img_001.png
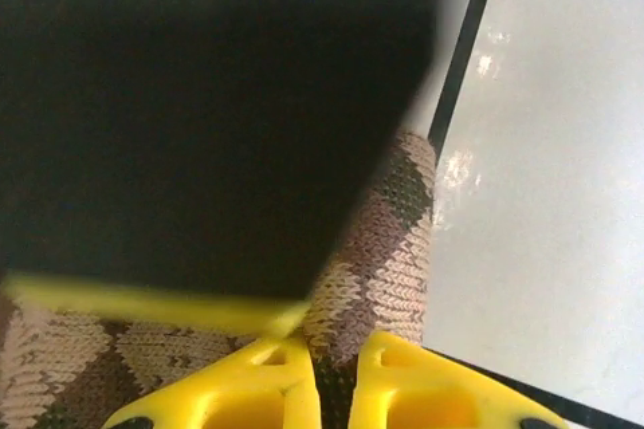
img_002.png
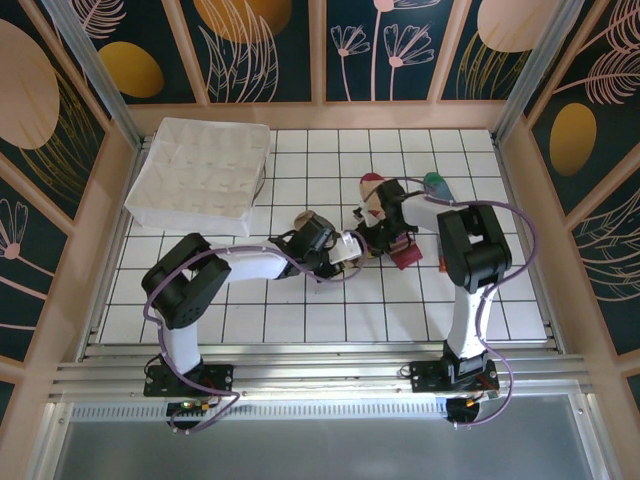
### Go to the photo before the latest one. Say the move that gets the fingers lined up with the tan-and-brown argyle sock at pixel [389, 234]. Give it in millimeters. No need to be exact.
right by 11 millimeters; up by 24 millimeters

